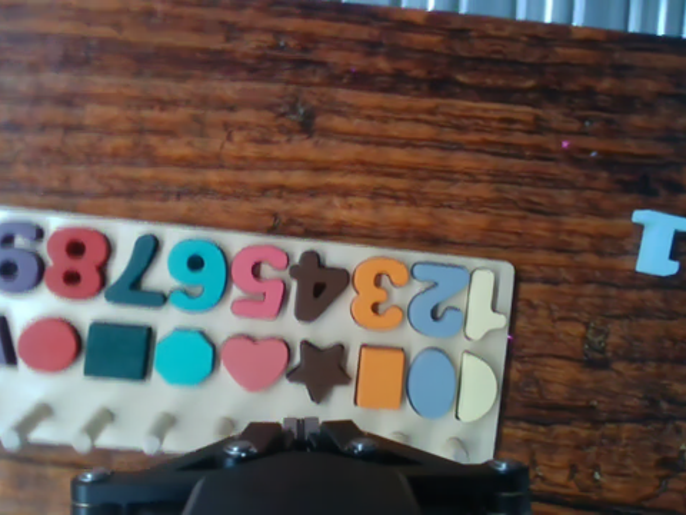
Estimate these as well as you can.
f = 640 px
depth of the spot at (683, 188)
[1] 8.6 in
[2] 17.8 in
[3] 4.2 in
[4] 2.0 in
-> [2] 17.8 in
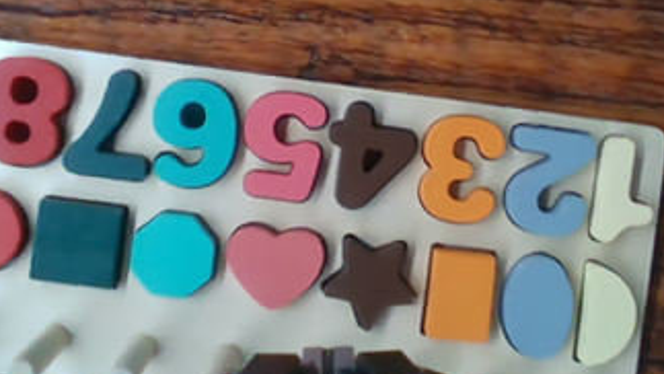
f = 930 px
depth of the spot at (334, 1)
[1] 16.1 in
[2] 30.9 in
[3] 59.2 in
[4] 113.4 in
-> [1] 16.1 in
